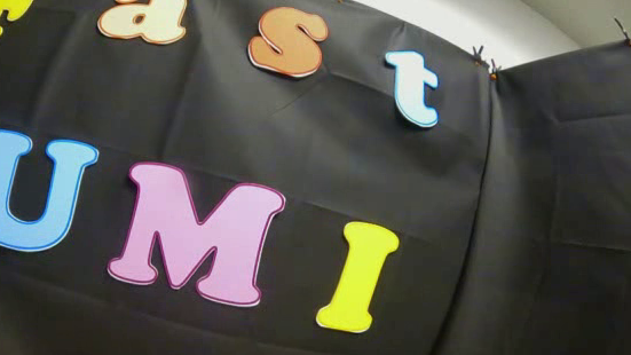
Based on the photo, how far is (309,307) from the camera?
857mm

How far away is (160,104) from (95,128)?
166 mm

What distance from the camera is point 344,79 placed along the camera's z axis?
0.990 metres

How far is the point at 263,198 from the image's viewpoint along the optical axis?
0.851 m

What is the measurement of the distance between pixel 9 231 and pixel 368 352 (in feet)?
3.194

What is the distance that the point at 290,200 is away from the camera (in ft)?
2.881

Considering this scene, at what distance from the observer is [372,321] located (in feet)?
2.999

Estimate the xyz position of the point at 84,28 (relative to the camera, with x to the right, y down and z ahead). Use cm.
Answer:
(-55.2, -48.0, 77.4)

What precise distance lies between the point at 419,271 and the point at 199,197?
62.5 cm

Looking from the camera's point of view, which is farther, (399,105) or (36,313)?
(399,105)

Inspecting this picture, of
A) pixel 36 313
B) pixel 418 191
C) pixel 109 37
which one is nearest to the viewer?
pixel 36 313

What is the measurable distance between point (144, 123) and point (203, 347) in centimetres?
61.9

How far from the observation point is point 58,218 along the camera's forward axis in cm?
68.5

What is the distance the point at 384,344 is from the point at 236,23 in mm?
1050

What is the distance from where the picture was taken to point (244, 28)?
91.9 centimetres

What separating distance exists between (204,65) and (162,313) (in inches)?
26.89

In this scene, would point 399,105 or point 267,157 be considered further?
point 399,105

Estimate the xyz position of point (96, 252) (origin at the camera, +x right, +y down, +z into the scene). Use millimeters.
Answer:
(-474, 181, 704)

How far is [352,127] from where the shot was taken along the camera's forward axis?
96.7 centimetres

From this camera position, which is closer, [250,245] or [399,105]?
[250,245]

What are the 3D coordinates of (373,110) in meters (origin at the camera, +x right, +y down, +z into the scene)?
(0.164, -0.208, 1.001)

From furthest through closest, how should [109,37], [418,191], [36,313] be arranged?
[418,191] → [109,37] → [36,313]

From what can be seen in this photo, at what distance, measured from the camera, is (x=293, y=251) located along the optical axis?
86.3 centimetres
